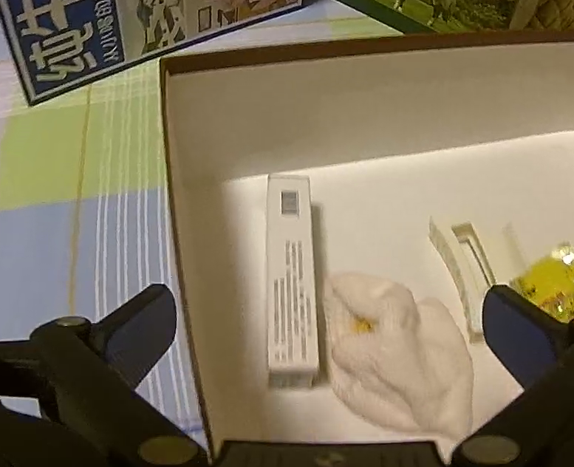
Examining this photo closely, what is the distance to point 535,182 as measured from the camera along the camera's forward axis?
40.4 cm

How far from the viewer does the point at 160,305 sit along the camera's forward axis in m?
0.13

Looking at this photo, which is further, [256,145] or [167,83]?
[256,145]

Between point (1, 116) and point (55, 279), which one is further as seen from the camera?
point (1, 116)

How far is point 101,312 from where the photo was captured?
1.094 ft

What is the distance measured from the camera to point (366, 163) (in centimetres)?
40.5

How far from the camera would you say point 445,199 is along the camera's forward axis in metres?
0.39

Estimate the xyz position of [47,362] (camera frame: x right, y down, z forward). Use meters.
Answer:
(-0.041, 0.023, 0.086)

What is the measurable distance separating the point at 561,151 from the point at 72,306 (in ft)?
1.29

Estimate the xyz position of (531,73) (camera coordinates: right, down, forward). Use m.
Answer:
(0.175, -0.112, 0.358)

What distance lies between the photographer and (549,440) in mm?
64

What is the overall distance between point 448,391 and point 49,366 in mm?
252

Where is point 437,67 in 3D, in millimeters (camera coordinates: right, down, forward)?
(96, -106, 335)

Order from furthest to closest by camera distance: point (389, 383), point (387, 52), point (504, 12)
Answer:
point (504, 12)
point (387, 52)
point (389, 383)

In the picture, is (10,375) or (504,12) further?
(504,12)

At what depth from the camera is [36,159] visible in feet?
1.29

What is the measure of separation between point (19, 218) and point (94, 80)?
143 mm

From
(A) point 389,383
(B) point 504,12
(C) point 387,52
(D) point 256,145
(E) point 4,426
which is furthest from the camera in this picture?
(B) point 504,12

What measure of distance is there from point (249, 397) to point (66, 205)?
18.5 centimetres

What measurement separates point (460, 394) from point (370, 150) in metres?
0.19

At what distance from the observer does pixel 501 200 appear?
1.290ft

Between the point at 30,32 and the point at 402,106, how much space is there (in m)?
0.28

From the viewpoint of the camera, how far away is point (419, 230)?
378 millimetres
